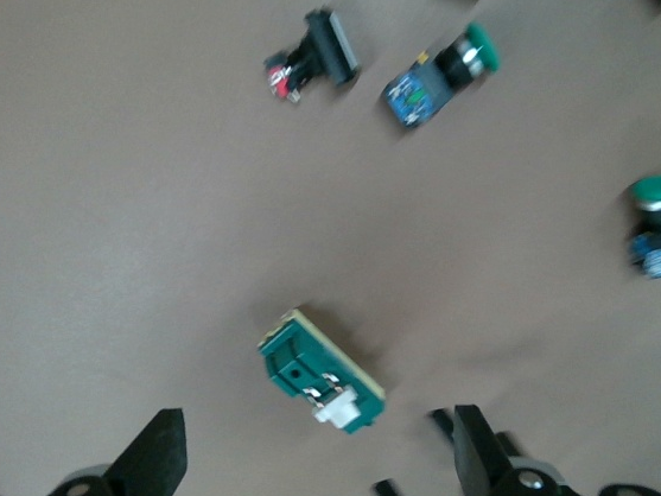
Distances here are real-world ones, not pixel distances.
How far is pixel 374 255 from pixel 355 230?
0.03 m

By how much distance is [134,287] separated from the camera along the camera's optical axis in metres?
0.41

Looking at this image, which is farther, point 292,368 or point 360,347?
point 360,347

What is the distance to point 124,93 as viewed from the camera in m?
0.36

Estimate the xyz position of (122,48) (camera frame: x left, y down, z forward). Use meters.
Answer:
(0.154, -0.148, 0.345)

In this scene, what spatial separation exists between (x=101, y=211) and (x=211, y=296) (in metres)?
0.12

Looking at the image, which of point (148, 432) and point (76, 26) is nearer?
point (148, 432)

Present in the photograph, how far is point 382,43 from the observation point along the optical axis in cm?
33.3

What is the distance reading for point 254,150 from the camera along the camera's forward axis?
36.5 cm

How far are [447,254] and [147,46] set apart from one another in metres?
0.28

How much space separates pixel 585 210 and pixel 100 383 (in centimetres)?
46.8

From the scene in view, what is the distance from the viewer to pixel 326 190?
0.37 meters

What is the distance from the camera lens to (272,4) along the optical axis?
329mm

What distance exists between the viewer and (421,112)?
32.0 cm

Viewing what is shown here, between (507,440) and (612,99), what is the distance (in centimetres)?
31.8

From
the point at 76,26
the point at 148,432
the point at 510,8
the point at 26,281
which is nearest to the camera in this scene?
the point at 148,432

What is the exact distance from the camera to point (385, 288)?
40.0 cm

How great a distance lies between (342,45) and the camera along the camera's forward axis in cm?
31.0

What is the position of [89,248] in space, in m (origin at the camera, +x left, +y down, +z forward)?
(0.207, 0.001, 0.402)

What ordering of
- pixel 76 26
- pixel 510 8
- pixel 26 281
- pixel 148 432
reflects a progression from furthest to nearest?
pixel 26 281 → pixel 76 26 → pixel 510 8 → pixel 148 432

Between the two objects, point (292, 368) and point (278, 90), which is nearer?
point (278, 90)

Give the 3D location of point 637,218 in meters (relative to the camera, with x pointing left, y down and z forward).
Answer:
(-0.255, -0.024, 0.367)

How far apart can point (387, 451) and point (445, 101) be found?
1.119 feet
